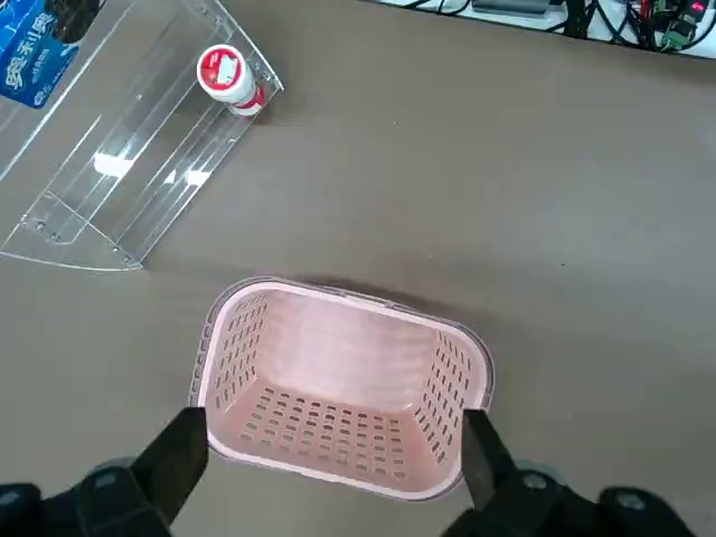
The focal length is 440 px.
### How far should I advance the hand so its fingertips are level with the blue biscuit pack located at column 43, row 33?
[A] 45.1 centimetres [B] 20.8 centimetres
[B]

### What two moves in the plane perpendicular to the gripper's axis would put the TCP in line with the blue biscuit pack located at column 43, row 33?
[A] 24.4 centimetres to the right and 21.6 centimetres up [B] 24.4 centimetres to the right and 21.6 centimetres down [C] 24.4 centimetres to the left and 21.6 centimetres down [D] 24.4 centimetres to the left and 21.6 centimetres up
[D]

